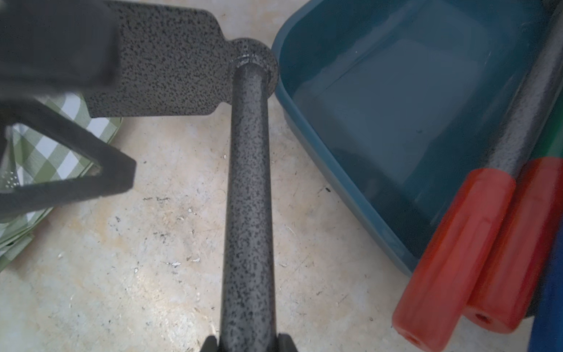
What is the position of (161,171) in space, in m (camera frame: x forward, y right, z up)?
(0.248, -0.129, 0.004)

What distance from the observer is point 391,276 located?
0.23m

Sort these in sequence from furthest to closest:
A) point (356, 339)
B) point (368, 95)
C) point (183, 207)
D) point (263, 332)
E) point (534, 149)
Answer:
point (368, 95) → point (183, 207) → point (356, 339) → point (534, 149) → point (263, 332)

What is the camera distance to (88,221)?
0.24 m

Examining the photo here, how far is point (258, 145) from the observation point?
119mm

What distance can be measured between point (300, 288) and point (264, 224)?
148mm

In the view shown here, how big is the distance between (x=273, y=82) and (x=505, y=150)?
0.15 metres

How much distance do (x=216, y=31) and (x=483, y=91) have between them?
0.26 metres

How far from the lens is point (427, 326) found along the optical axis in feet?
0.42

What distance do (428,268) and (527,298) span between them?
0.05 m

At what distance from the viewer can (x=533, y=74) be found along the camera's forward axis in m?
0.20

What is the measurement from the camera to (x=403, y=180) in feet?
0.80

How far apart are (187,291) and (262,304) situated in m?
0.17

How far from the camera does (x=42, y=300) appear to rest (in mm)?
217

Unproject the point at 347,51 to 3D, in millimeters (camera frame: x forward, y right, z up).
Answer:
(258, 61, 110)

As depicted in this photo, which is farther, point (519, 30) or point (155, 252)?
point (519, 30)

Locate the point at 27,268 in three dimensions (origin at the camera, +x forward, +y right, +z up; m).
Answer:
(0.224, -0.275, -0.093)

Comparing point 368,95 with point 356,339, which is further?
point 368,95

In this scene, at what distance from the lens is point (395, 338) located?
0.707 ft

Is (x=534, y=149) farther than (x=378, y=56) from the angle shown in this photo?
No

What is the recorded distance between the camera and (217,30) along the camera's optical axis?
135 mm

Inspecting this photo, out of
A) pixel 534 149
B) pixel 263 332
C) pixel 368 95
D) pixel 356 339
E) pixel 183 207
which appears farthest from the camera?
pixel 368 95

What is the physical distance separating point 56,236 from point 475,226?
36.2cm
